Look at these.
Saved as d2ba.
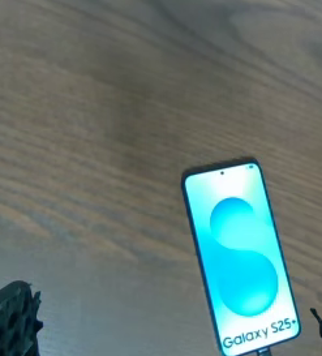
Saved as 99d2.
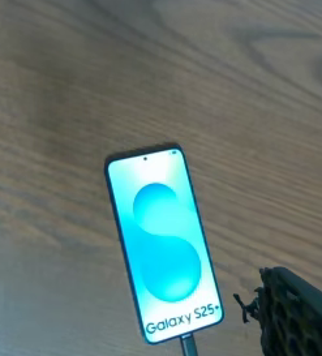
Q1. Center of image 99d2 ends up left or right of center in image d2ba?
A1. right

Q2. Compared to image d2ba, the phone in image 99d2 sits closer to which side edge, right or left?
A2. left

